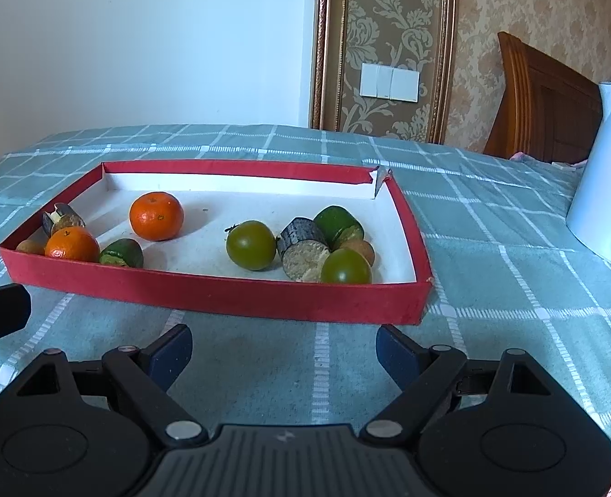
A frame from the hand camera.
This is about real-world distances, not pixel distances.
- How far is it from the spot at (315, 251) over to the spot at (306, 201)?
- Estimated: 0.125 m.
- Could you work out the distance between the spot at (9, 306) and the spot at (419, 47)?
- The distance is about 0.975 m.
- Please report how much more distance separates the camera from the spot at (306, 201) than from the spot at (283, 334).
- Around 0.143 m deeper.
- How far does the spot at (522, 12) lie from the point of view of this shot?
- Approximately 0.786 m.
